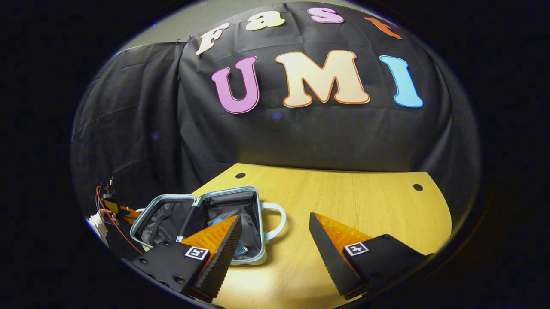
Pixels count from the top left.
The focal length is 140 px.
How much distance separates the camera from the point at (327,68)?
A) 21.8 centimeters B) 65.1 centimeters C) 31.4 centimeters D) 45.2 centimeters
D
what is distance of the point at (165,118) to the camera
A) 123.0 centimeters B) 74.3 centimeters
B
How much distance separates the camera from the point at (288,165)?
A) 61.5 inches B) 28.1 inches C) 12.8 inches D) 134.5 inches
B
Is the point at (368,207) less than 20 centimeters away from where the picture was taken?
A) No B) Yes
A
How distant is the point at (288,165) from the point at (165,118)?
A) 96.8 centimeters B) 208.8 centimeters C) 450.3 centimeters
A
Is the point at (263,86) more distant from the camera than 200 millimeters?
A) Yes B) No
A
